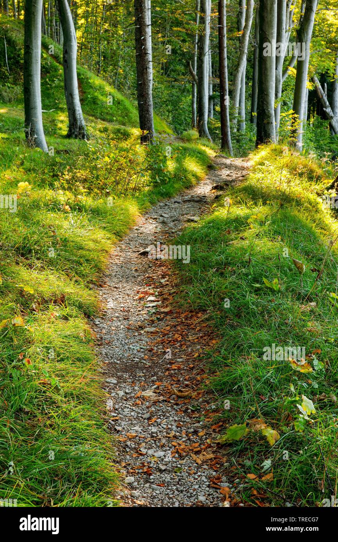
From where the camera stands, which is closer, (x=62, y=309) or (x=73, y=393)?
(x=73, y=393)

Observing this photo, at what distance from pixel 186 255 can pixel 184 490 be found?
3.55 metres

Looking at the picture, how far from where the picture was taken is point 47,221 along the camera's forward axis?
18.6 ft

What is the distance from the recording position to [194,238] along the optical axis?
20.4ft

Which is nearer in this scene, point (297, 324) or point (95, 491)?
point (95, 491)

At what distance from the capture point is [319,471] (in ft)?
8.65

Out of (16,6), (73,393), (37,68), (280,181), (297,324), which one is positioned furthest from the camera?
(16,6)

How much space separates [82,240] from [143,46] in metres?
7.00

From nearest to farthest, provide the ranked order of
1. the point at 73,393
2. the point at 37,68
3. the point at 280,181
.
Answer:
the point at 73,393, the point at 280,181, the point at 37,68

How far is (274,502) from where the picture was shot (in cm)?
262

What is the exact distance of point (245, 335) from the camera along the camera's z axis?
4004 mm

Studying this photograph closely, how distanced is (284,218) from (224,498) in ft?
14.3

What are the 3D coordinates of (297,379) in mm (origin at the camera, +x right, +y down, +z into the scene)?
(1067, 896, 3385)

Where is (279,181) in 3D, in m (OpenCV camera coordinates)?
(2.08, -1.69, 7.71)

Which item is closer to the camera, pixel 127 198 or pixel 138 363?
pixel 138 363

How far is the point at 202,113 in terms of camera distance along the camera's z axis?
17.5m

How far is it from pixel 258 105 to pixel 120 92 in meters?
14.4

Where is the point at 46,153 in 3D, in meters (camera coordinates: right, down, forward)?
(-2.68, -2.58, 8.94)

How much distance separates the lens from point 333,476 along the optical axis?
2578 millimetres

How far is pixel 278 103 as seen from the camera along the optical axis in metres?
15.2

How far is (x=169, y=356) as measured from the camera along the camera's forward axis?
14.2 ft

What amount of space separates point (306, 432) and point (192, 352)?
5.32 ft
